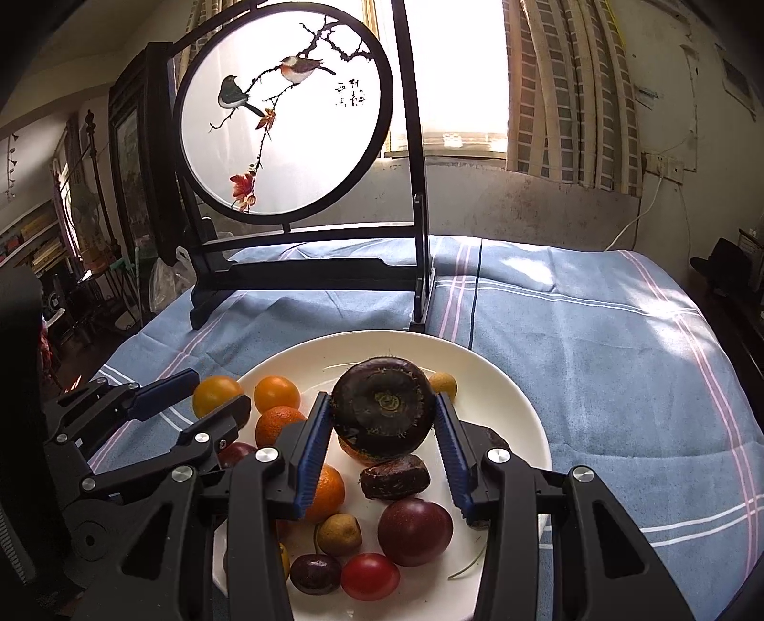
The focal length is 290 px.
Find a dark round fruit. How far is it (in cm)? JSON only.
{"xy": [382, 411], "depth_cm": 10.9}
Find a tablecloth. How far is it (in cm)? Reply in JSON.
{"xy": [597, 362], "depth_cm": 24.6}
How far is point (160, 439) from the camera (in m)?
0.214
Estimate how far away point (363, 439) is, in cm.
10.4
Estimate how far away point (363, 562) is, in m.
0.115
